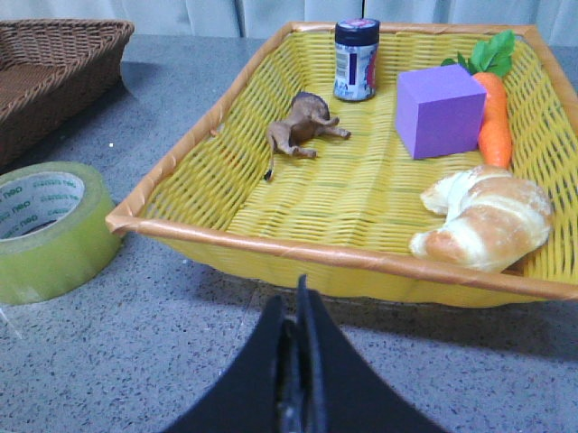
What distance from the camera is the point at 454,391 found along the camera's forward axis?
0.826 feet

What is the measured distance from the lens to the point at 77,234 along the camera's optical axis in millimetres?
313

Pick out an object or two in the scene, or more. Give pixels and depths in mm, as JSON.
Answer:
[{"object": "toy carrot", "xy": [496, 118], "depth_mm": 404}, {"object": "dark jar", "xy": [357, 59], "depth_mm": 470}, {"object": "croissant", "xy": [483, 219], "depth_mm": 271}, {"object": "purple block", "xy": [440, 110], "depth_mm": 381}, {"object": "yellow basket", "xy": [298, 255], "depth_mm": 238}]

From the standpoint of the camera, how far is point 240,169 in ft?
1.276

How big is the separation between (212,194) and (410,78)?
0.692ft

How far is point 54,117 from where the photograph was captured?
0.495m

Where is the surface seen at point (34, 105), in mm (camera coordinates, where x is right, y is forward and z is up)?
(-250, 446, 101)

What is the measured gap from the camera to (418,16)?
0.650 m

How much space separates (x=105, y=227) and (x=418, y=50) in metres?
0.388

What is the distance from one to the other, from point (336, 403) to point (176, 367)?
0.229 metres

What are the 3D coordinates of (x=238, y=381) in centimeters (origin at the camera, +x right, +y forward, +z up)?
(-0.8, 7.5, -2.9)

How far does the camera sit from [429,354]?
10.65 inches

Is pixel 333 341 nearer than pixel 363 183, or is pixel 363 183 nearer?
pixel 333 341

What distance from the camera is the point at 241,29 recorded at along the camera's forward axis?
0.723 m

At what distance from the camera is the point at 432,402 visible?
24.8cm

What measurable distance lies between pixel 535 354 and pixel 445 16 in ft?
1.751

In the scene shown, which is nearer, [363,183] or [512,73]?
[363,183]

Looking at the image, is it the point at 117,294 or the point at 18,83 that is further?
the point at 18,83
